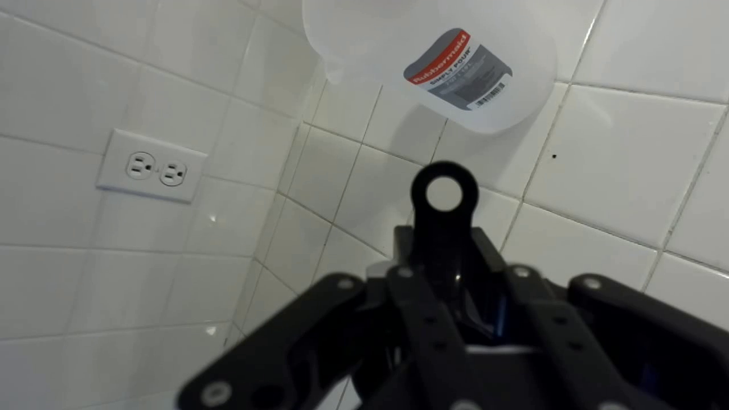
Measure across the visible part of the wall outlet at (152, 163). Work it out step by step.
Real size ≈ 6.8 cm
Endpoints: (144, 194), (159, 141)
Size in the image = √((159 - 144)² + (194 - 141)²) = 55 px
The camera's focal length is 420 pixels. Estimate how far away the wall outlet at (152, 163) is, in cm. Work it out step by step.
Distance = focal length × real size / size in the image = 420 × 6.8 / 55 = 51.9 cm
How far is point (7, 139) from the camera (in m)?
0.40
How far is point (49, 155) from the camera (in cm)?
43.1
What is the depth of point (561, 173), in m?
0.37
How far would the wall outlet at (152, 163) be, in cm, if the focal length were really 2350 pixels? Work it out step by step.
Distance = focal length × real size / size in the image = 2350 × 6.8 / 55 = 290.5 cm
